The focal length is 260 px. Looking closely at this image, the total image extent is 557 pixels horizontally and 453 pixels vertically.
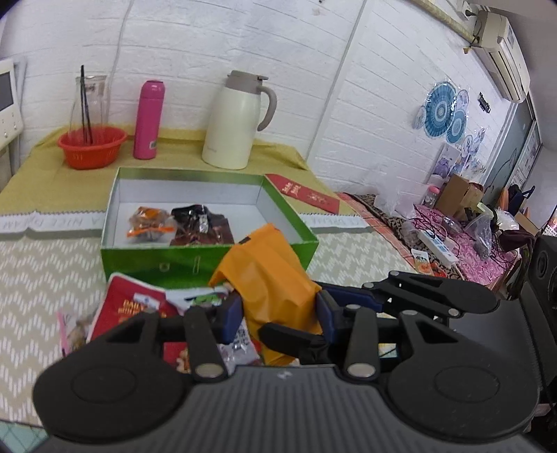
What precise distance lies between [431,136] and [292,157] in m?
0.822

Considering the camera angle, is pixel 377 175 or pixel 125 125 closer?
pixel 125 125

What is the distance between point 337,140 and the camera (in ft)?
2.976

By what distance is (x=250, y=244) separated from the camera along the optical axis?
17.7 cm

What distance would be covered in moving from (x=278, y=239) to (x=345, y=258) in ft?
1.022

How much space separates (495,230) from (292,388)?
1.729m

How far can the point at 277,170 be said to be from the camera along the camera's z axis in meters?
0.754

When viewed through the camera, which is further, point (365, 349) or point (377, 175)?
point (377, 175)

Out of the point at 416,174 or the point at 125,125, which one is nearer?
the point at 125,125

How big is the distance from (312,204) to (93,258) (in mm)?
481

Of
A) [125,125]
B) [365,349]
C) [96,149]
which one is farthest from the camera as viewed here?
[125,125]

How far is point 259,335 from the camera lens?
5.43 inches

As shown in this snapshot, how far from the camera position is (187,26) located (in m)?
0.469

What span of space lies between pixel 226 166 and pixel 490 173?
7.327ft

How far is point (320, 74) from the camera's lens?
71.6 cm

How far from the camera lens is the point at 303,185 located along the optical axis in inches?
28.32

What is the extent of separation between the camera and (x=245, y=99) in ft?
1.880

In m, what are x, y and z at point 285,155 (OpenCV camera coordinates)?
(-0.006, -0.244, 0.811)

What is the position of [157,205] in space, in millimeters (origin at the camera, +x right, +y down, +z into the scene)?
(-229, -47, 418)

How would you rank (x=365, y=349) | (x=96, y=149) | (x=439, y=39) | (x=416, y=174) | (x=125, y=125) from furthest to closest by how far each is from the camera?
(x=416, y=174) → (x=439, y=39) → (x=125, y=125) → (x=96, y=149) → (x=365, y=349)

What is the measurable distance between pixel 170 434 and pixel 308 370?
38mm

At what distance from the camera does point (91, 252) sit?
27.9cm

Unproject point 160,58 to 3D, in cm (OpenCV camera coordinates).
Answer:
(-32.5, -44.4, 49.4)
